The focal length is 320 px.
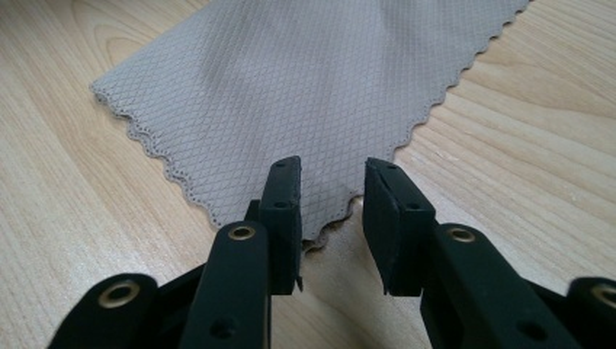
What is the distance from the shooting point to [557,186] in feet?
0.379

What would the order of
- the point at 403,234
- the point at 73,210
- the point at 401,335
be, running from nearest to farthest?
the point at 403,234 → the point at 401,335 → the point at 73,210

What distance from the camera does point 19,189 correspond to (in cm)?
12.1

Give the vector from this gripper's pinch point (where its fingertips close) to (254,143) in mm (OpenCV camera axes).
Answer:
(-30, -19, 16)

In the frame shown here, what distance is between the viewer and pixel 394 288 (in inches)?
2.93

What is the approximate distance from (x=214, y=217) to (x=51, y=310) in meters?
0.057

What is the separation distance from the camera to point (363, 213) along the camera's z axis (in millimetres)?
109

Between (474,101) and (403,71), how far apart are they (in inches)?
1.31

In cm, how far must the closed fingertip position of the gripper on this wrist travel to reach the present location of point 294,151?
2.5

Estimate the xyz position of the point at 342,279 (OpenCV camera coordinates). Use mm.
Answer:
(11, 34, 102)

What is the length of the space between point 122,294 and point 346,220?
0.237 ft

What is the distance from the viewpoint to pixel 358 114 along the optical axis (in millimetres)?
133

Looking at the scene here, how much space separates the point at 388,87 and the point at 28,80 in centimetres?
16.9

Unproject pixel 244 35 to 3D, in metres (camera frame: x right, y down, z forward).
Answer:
(-0.032, -0.070, 0.159)

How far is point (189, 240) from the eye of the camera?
0.359ft

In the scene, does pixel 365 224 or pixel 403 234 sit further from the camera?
pixel 365 224

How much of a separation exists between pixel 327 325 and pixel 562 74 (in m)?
0.149

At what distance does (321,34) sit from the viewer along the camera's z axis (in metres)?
0.157

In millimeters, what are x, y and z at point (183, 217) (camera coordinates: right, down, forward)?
(-45, 16, 114)

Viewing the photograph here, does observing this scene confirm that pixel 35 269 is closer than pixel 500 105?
Yes

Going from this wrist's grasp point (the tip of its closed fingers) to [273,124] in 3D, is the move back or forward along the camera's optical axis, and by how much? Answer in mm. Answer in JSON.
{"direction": "forward", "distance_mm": 21}

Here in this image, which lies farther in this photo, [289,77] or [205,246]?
[289,77]

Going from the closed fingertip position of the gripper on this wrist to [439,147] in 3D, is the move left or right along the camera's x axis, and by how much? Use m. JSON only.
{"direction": "right", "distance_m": 0.044}

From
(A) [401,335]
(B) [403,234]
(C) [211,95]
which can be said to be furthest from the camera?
(C) [211,95]

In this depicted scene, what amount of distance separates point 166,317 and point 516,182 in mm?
122

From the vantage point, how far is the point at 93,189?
12.0cm

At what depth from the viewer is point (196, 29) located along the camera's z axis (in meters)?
0.160
